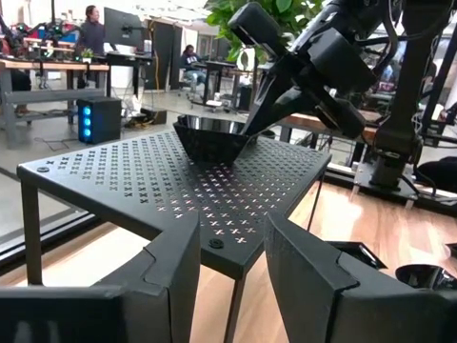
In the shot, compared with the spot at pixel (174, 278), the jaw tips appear higher.
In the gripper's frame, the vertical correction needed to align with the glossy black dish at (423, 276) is 20.1 centimeters down.
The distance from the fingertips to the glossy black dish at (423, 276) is 40.1 centimeters.
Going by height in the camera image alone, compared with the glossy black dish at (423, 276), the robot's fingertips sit higher.
